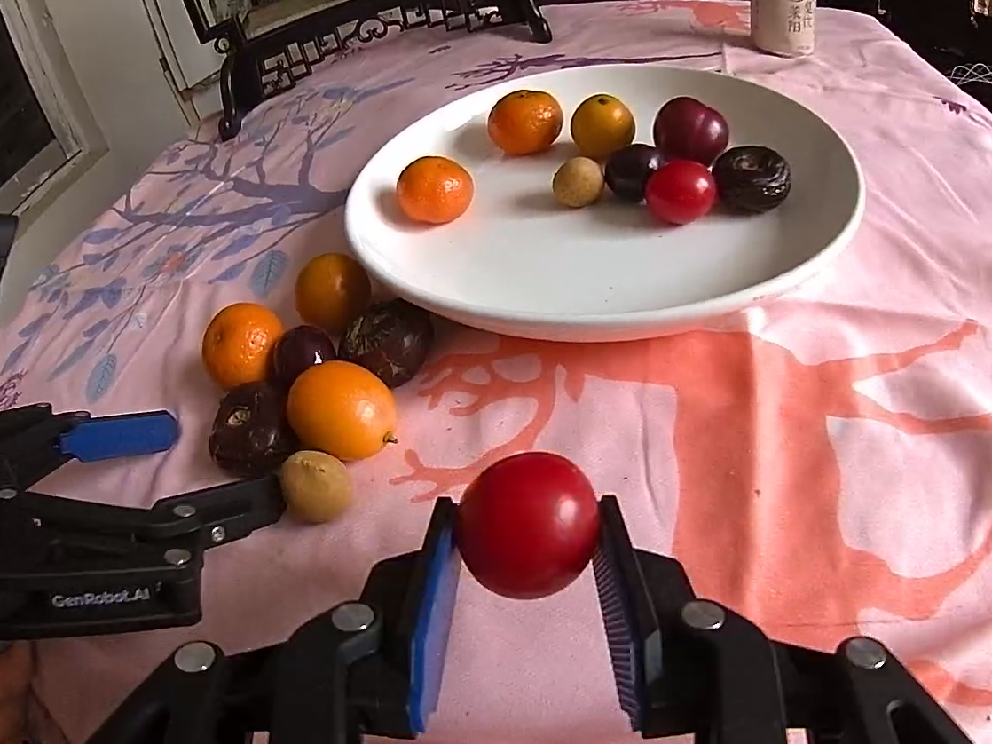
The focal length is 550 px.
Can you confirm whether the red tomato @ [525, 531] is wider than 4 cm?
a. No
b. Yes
a.
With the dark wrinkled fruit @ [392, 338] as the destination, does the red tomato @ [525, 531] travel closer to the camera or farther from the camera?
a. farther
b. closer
a.
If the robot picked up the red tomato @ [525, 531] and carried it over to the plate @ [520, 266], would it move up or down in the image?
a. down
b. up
b.
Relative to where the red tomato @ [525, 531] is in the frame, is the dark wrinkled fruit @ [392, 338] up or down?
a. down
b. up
b.
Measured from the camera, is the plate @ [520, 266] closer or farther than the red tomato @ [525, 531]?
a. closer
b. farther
b.
